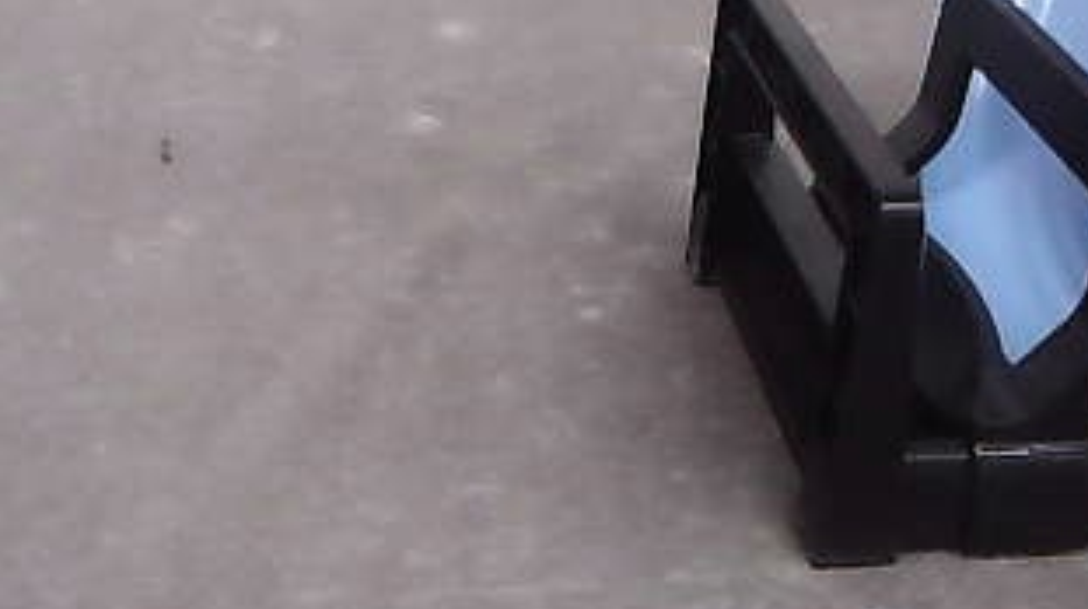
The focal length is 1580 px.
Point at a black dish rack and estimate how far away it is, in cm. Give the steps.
Location: (935, 442)
Opposite edges: (1081, 68), (1081, 547)
Apparent size = 547 - 68 = 479 px
Physical size ~ 9.4 cm
Distance = focal length * physical size / apparent size = 1580 * 9.4 / 479 = 31.0 cm
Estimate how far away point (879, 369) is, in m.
0.290
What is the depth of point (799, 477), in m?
0.335
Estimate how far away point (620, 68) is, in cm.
51.6
